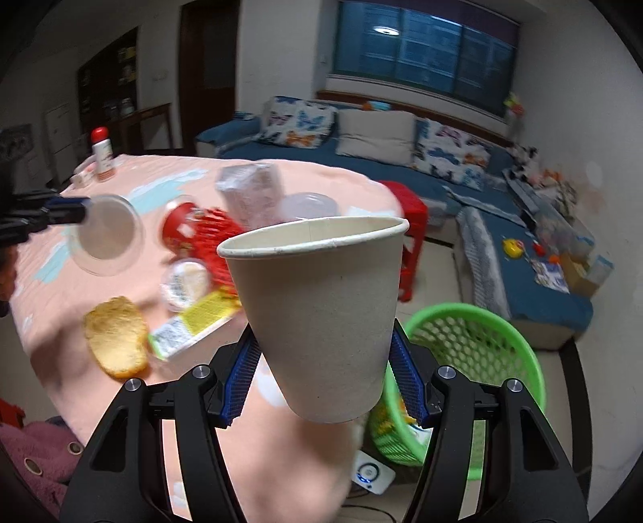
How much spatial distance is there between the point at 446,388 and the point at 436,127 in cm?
202.8

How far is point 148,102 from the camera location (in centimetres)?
199.8

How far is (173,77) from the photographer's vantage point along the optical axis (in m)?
1.80

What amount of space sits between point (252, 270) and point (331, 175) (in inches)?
20.63

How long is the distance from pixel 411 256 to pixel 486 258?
1.248 ft

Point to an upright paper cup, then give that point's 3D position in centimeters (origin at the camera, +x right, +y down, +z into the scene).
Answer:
(321,314), at (0.0, 1.7, 7.5)

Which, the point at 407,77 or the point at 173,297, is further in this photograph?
the point at 407,77

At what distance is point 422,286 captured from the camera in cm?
124.8

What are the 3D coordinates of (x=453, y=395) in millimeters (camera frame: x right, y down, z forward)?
(40, 42, 60)

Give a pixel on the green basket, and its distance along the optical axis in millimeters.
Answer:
(482, 329), 341 millimeters

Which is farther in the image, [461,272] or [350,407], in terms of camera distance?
[461,272]

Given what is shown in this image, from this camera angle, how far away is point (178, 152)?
2.39 meters

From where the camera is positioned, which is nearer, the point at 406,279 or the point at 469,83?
the point at 406,279

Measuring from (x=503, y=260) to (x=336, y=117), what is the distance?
1.58 m

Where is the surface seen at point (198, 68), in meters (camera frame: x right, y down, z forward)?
(-1.389, -2.126, 1.875)

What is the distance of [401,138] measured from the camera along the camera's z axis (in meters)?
1.65

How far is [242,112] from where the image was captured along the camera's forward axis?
1831 millimetres

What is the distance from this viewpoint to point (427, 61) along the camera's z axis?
182.3 centimetres

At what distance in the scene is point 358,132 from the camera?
1704mm
